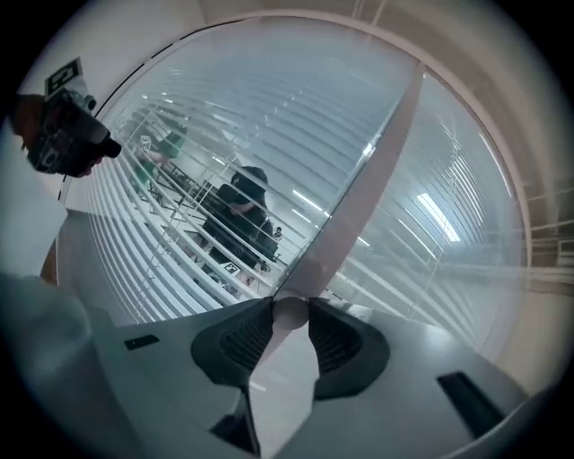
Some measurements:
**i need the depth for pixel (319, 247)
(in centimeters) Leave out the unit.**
11

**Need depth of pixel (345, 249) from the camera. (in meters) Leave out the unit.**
0.11

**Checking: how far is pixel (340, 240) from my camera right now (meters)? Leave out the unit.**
0.11

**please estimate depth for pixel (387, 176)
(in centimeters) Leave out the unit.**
11

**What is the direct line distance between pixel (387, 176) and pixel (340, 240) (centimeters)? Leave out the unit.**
8

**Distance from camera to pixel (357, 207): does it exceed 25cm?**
nope

